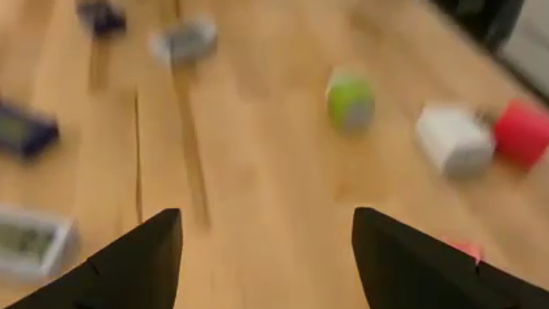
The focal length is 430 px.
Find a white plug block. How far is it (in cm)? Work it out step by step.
Pixel: (456, 140)
Endpoints: (425, 108), (482, 170)
Apparent size = √((482 − 425)² + (170 − 108)²) = 84 px
Actual size ≈ 6.2 cm
Depth = focal length × actual size / apparent size = 430 × 6.2 / 84 = 31.7 cm
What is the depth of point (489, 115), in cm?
33.7
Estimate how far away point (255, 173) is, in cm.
30.5
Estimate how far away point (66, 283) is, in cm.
6.6
